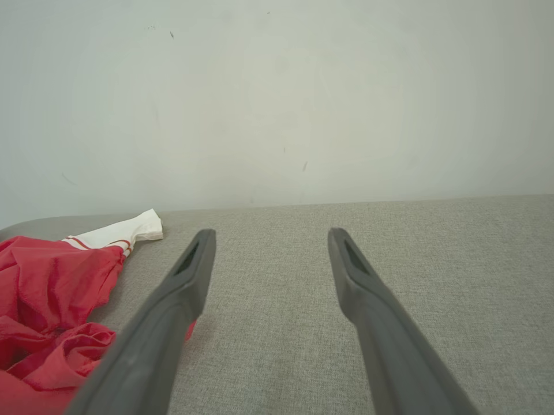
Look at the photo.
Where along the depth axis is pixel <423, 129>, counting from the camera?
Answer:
Around 43.6 centimetres
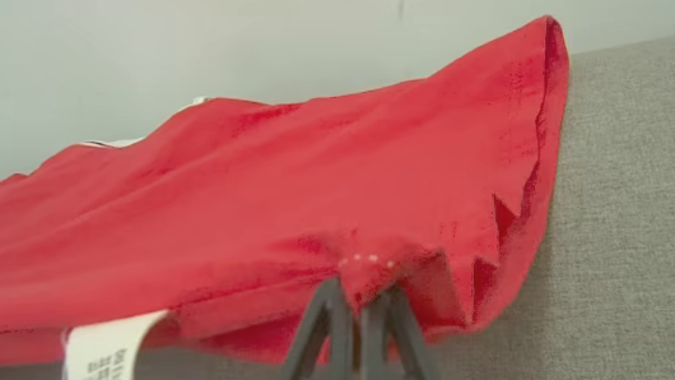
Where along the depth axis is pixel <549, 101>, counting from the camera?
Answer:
Around 29.7 centimetres
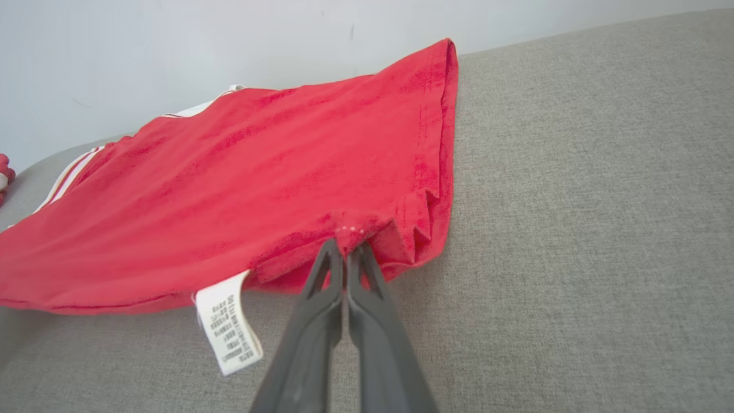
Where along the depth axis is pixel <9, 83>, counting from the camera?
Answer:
Around 60.1 centimetres
